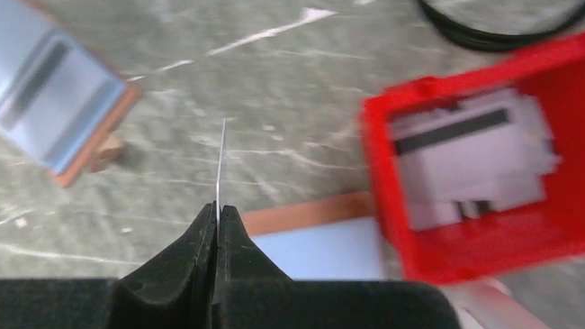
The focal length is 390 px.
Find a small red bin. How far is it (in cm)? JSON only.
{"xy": [476, 221], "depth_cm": 28.7}
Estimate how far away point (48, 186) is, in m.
0.330
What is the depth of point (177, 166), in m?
0.317
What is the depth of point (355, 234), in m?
0.293
